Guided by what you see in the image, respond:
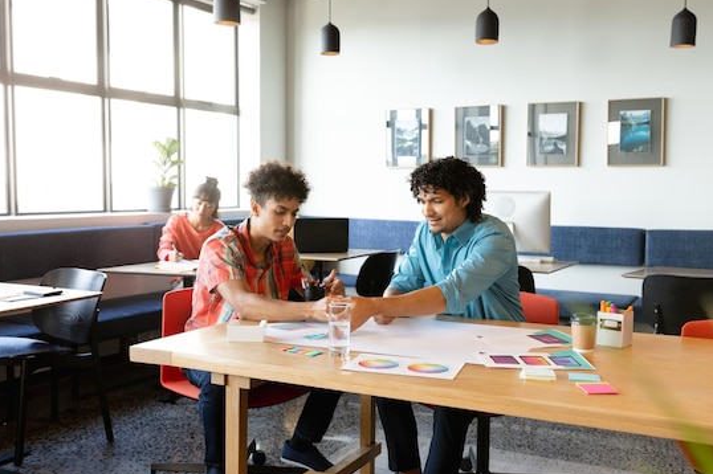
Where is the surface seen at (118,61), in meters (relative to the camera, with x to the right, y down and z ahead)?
(-1.88, -1.39, 6.03)

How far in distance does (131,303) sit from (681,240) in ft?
13.4

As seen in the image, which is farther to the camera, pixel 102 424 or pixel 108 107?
pixel 108 107

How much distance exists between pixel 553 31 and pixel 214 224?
3.24 m

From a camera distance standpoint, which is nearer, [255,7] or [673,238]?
[673,238]

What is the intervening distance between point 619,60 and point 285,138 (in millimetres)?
3297

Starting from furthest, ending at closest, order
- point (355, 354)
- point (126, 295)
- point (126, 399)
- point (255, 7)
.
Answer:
point (255, 7) > point (126, 295) > point (126, 399) > point (355, 354)

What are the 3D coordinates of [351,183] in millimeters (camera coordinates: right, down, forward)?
(-44, -519, 7319)

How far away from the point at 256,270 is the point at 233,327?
569mm

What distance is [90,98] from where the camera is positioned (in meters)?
5.83

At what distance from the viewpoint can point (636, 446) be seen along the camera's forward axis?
3615mm

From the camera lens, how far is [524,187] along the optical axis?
21.3 feet

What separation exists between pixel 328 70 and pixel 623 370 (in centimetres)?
596

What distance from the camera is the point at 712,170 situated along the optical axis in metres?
5.75

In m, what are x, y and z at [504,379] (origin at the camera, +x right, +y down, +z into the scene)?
(0.34, 0.33, 1.74)

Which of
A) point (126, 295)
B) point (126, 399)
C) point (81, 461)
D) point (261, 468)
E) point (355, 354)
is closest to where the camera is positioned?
point (355, 354)

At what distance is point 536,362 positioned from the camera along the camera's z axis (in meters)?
1.91

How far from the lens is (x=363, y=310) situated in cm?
224

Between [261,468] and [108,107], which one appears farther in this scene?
[108,107]

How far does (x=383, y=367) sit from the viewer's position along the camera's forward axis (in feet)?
6.07

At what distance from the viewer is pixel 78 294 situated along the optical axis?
3596 mm

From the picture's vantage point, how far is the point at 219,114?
718cm

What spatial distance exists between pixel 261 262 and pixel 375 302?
0.66 metres
